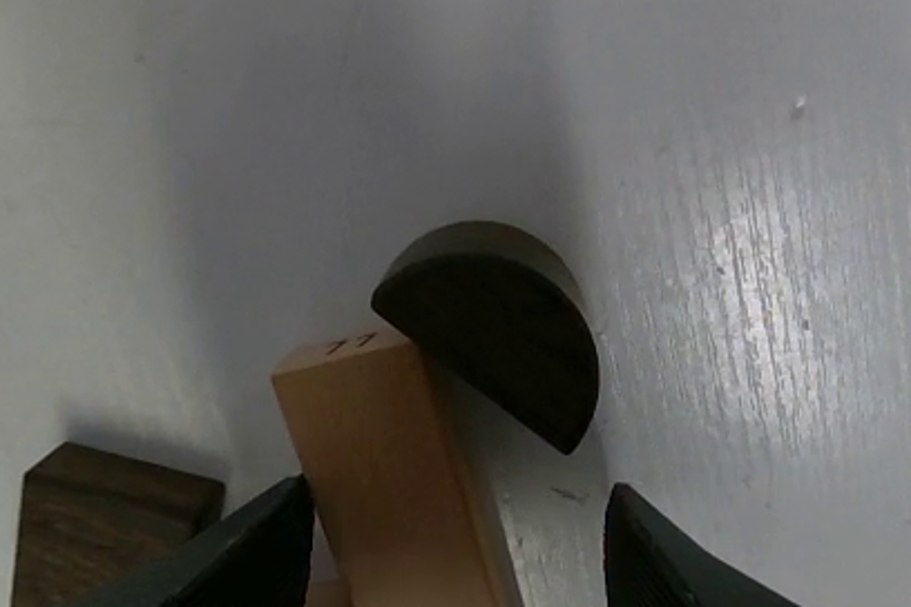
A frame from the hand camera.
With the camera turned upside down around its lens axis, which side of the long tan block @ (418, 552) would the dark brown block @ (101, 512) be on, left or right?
Right.
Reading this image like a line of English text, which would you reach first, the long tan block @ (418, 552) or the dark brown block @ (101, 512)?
The dark brown block.
